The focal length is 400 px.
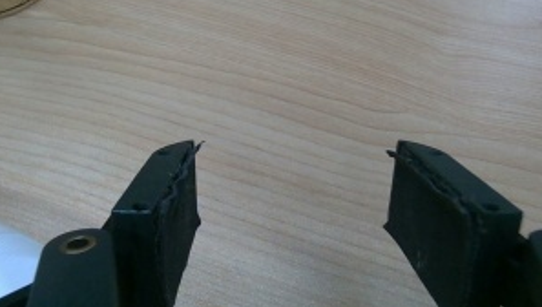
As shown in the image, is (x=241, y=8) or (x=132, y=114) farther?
(x=241, y=8)

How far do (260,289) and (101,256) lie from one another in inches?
2.94

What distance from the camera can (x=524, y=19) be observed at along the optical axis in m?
0.22

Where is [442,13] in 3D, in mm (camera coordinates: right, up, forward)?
(94, 77, 218)

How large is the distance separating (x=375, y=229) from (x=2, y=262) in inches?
4.46

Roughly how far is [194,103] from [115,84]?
0.04 meters

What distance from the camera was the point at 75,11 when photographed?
0.680ft

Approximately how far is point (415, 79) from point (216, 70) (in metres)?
0.09

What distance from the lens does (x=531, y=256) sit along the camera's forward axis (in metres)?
0.07

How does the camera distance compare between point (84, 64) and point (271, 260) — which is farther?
point (84, 64)

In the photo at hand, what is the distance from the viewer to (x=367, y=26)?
0.21 m

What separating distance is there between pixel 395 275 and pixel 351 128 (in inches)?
2.44

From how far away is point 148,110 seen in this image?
6.69 inches

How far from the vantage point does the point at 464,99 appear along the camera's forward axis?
18.1 centimetres

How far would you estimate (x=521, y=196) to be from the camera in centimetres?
15.3

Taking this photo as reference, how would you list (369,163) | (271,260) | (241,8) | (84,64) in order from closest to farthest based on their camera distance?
(271,260), (369,163), (84,64), (241,8)

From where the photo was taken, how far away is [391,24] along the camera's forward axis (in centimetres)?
21.1

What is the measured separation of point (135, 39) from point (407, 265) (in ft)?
0.53

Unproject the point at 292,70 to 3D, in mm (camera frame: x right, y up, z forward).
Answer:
(10, 39, 187)

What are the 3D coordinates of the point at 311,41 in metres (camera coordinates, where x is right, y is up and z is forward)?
(0.020, 0.057, 0.200)

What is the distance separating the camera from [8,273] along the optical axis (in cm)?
9.5

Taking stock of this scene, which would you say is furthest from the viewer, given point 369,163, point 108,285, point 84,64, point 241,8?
point 241,8

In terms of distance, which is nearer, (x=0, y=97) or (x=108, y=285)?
(x=108, y=285)
